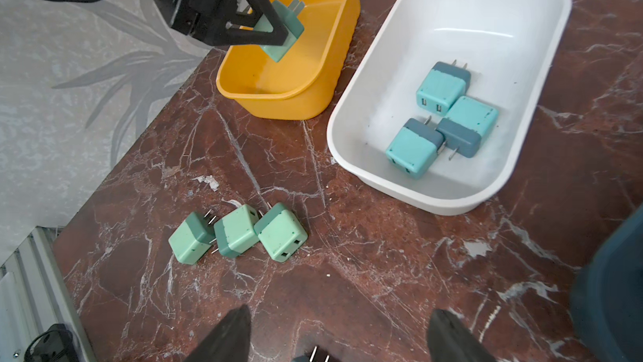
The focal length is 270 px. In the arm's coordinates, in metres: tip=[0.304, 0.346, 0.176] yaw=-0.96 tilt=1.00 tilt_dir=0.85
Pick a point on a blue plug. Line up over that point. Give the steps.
Blue plug: at (444, 85)
Spot straight below the gripper: (404, 321)
Offset right in the picture ~ 0.069 m
Offset up in the picture ~ 0.207 m
Picture right, in the arm's axes = (cos(yaw), sin(yaw)) = (cos(-0.96), sin(-0.96)) = (0.574, -0.819)
Picture up, in the arm's axes = (-sin(yaw), cos(yaw)) = (0.819, 0.574)
Move = offset right * picture right + offset up * picture up = 0.069 * (0.574, -0.819) + 0.207 * (0.819, 0.574) = (0.209, 0.062) m
Target = tip + move = (0.304, 0.346) + (0.209, 0.062) = (0.513, 0.408) m
Distance to move = sqrt(0.209**2 + 0.062**2) = 0.218 m
Lined up before moving (within 0.02 m)? 0.218 >= 0.02, so no
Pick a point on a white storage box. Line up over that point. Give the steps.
White storage box: at (485, 18)
Spot straight below the gripper: (404, 321)
Offset right in the picture ~ 0.130 m
Offset up in the picture ~ 0.291 m
Picture right, in the arm's axes = (cos(yaw), sin(yaw)) = (cos(-0.96), sin(-0.96)) = (0.574, -0.819)
Picture up, in the arm's axes = (-sin(yaw), cos(yaw)) = (0.819, 0.574)
Move = offset right * picture right + offset up * picture up = 0.130 * (0.574, -0.819) + 0.291 * (0.819, 0.574) = (0.313, 0.061) m
Target = tip + move = (0.304, 0.346) + (0.313, 0.061) = (0.617, 0.407) m
Distance to move = sqrt(0.313**2 + 0.061**2) = 0.319 m
Lined up before moving (within 0.02 m)? 0.319 >= 0.02, so no
